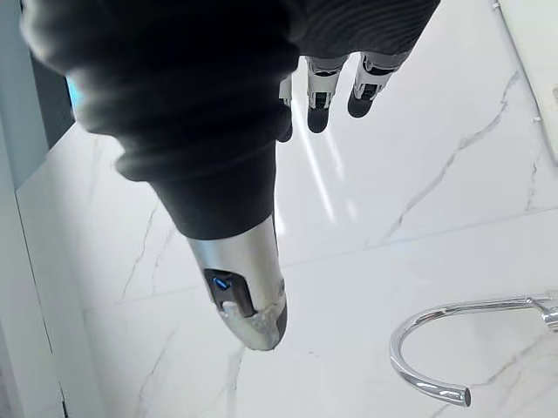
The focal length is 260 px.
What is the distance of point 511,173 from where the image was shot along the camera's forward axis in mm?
465

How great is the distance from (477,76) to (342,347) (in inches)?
25.07

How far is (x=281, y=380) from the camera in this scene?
0.745m

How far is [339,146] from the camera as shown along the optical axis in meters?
0.619

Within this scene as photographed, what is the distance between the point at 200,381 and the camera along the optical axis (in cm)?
92.1

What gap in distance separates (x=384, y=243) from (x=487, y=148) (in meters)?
0.257

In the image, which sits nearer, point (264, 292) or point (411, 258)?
point (264, 292)

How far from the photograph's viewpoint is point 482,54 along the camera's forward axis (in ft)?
1.546

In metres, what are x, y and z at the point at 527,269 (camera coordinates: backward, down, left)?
(-0.460, 0.091, -0.452)

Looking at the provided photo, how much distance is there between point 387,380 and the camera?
0.593 m

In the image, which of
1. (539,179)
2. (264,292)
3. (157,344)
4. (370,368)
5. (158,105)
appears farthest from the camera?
(157,344)

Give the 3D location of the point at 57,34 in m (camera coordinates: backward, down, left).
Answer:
(-0.036, -0.026, 0.030)

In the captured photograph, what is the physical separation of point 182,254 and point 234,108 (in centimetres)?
93.7

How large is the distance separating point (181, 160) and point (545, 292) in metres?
0.649

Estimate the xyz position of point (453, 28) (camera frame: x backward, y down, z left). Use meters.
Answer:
(-0.493, -0.361, -0.343)

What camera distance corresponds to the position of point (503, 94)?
460 mm

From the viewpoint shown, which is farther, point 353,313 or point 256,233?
point 353,313

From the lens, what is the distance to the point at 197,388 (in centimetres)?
93.1

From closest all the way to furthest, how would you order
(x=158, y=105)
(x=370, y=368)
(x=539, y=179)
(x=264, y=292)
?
(x=158, y=105)
(x=264, y=292)
(x=539, y=179)
(x=370, y=368)

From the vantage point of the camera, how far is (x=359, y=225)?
0.606m

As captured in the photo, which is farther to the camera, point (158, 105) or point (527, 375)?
point (527, 375)

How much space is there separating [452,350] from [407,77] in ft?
1.858

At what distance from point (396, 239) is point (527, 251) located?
213mm
